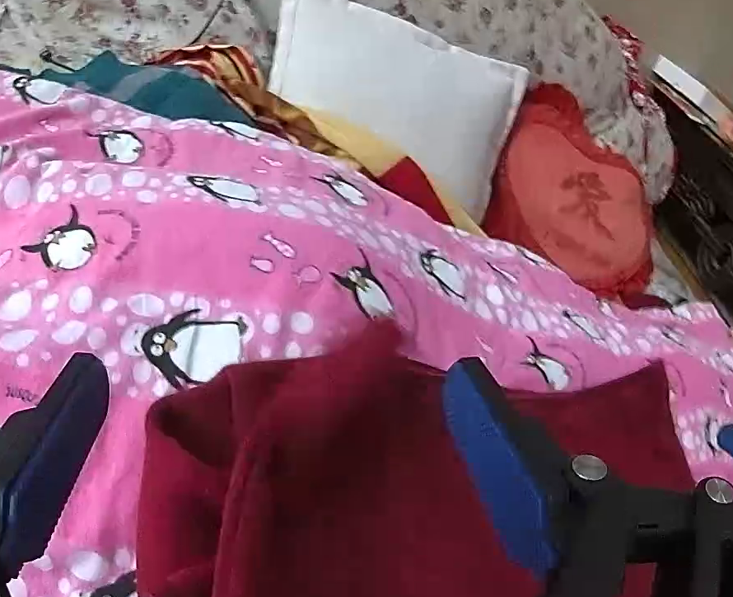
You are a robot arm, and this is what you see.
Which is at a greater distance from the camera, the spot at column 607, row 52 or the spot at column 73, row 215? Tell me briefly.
The spot at column 607, row 52 is further.

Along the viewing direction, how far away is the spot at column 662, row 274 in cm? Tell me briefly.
It's about 94.8 centimeters away.

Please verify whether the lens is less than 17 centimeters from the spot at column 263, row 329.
Nope.

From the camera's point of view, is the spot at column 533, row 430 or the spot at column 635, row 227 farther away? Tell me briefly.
That would be the spot at column 635, row 227.

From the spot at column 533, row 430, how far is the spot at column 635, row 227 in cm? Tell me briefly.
About 89.9 centimeters apart.

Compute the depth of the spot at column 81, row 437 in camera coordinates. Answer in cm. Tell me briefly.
It's 8.9 centimeters away.

